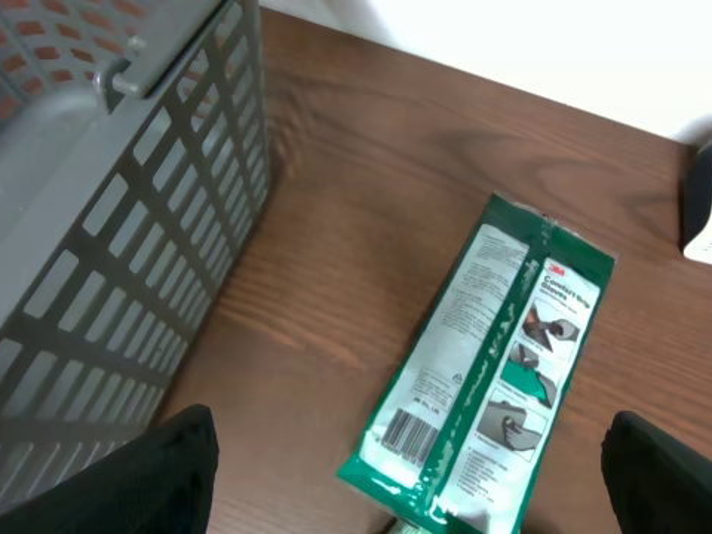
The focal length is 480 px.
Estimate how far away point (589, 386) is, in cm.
42.8
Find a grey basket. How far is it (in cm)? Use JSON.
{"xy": [89, 288], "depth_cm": 19.9}
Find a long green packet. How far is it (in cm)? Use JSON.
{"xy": [442, 462], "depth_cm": 35.9}
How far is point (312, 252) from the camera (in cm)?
44.3
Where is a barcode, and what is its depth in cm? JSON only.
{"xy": [408, 438], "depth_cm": 36.3}
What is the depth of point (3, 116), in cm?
41.2
